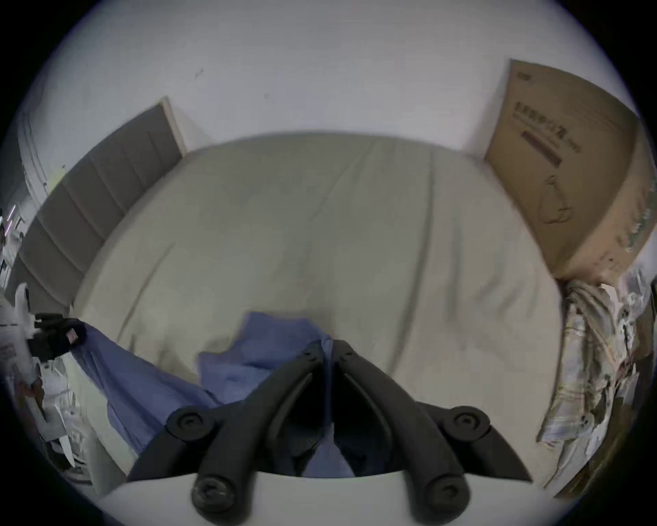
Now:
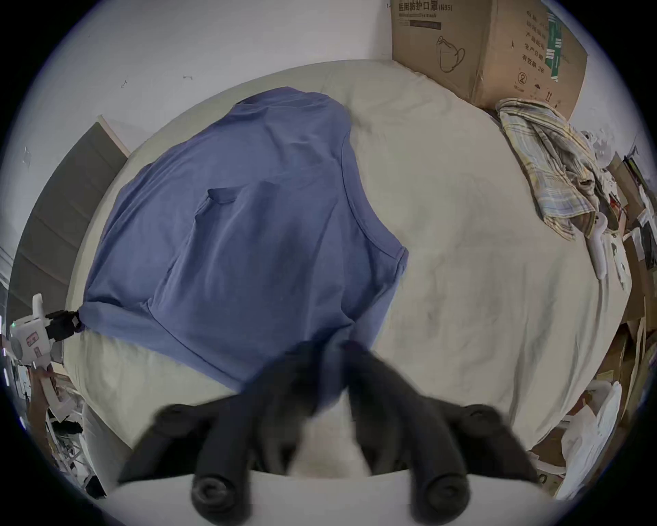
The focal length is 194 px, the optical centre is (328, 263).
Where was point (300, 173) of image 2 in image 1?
hidden
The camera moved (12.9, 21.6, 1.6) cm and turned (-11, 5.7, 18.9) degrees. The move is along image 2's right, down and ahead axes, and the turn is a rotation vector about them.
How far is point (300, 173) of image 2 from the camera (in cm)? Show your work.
Match in image 1: hidden, so can't triangulate
Estimated depth ≈ 19.8 cm
